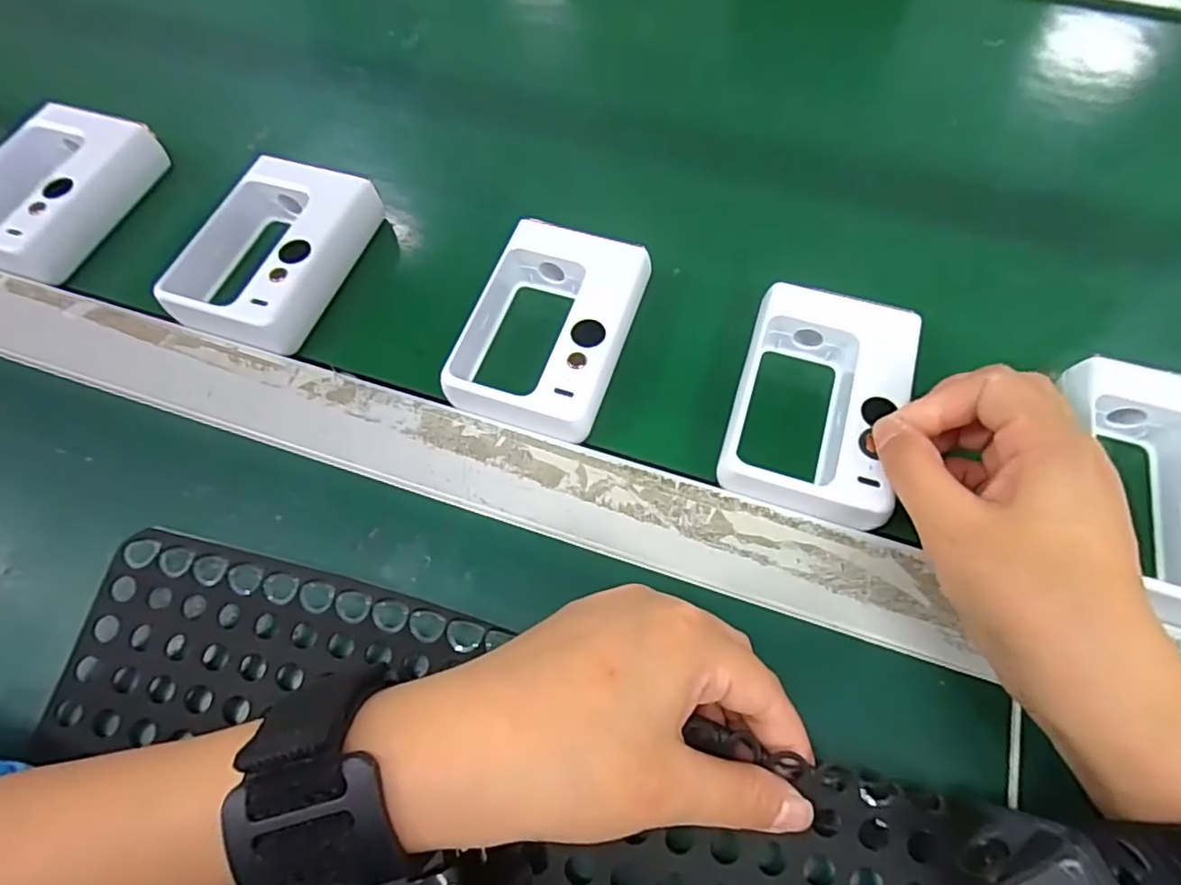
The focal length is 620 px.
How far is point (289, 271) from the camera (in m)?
0.280
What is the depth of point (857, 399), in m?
0.243
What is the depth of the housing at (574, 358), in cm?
27.1
